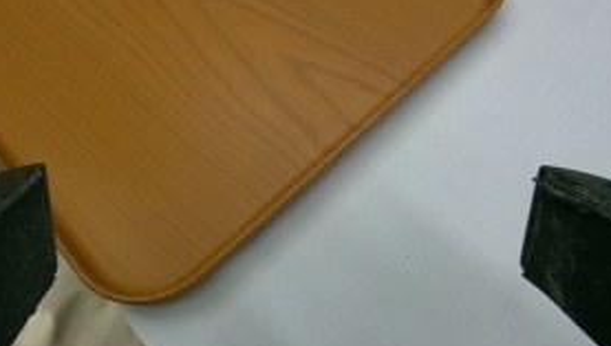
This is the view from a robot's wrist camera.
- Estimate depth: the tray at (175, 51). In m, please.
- 0.254 meters
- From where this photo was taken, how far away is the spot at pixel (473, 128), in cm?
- 23.4 centimeters
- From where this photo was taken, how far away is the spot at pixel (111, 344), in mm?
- 207 millimeters
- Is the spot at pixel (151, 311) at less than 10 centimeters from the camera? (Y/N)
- N
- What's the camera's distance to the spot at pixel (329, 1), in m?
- 0.273 meters
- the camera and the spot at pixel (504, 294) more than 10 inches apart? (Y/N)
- N
